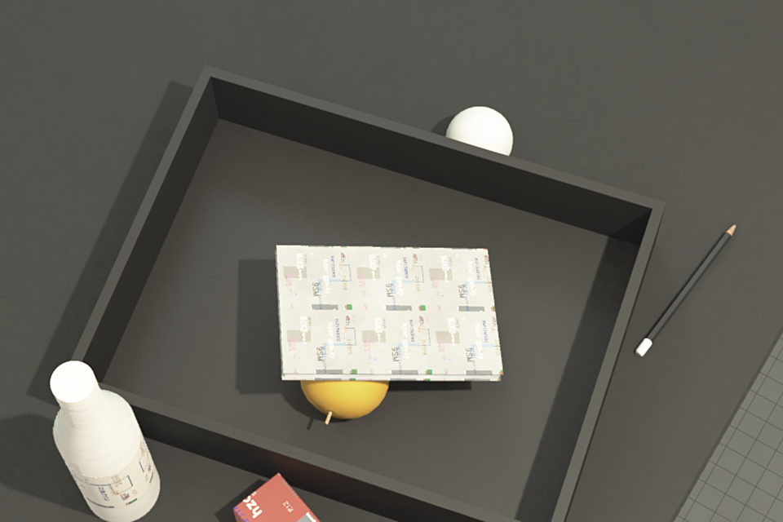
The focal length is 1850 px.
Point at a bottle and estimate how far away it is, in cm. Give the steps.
Position in the image: (103, 446)
Edges: (63, 459), (137, 423)
Apparent size = √((137 − 63)² + (459 − 423)²) = 82 px
Actual size ≈ 5.9 cm
Depth = focal length × actual size ÷ apparent size = 1850 × 5.9 ÷ 82 = 133.1 cm
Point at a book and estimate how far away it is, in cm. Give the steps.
Position in the image: (387, 314)
Edges: (279, 313), (494, 313)
Apparent size = 494 − 279 = 215 px
Actual size ≈ 17.1 cm
Depth = focal length × actual size ÷ apparent size = 1850 × 17.1 ÷ 215 = 147.1 cm
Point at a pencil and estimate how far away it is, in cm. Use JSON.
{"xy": [684, 292], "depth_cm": 152.8}
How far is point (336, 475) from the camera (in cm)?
140.2
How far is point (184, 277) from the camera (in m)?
1.545
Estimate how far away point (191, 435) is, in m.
1.441
